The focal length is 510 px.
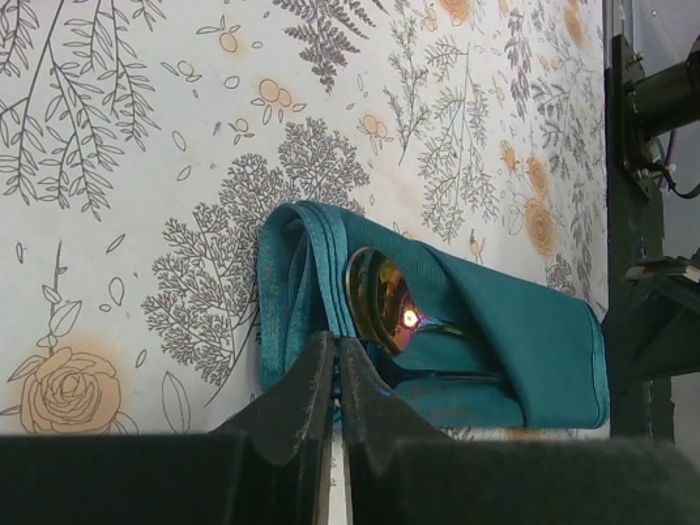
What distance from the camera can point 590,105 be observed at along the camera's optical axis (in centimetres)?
48.6

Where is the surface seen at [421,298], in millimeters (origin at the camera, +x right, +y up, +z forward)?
(31, -16, 226)

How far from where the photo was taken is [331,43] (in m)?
0.252

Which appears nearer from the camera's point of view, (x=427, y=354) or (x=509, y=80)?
(x=427, y=354)

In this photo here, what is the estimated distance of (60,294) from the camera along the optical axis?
0.145 m

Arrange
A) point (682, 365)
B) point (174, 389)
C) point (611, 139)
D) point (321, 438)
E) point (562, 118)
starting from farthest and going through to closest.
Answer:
1. point (611, 139)
2. point (562, 118)
3. point (682, 365)
4. point (174, 389)
5. point (321, 438)

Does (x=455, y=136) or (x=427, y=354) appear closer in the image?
(x=427, y=354)

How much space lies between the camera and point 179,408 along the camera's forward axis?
0.526 ft

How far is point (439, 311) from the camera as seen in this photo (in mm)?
234

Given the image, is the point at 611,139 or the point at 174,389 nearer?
the point at 174,389

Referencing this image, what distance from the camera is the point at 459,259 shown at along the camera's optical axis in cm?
24.7

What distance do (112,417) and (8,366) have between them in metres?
0.031

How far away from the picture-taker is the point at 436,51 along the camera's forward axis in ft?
1.043

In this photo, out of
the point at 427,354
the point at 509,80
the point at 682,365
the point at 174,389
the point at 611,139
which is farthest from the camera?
the point at 611,139

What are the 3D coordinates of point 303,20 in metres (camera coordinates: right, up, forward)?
(-0.022, 0.113, 0.243)

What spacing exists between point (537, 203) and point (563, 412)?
0.503 ft

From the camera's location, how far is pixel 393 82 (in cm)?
28.0

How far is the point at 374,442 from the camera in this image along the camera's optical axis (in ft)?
0.242

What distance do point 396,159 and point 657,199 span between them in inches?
17.18

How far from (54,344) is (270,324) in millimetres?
66

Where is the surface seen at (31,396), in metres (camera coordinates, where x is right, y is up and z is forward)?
(-0.086, -0.036, 0.134)

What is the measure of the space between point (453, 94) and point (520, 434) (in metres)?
0.205

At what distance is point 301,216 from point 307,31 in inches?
4.33
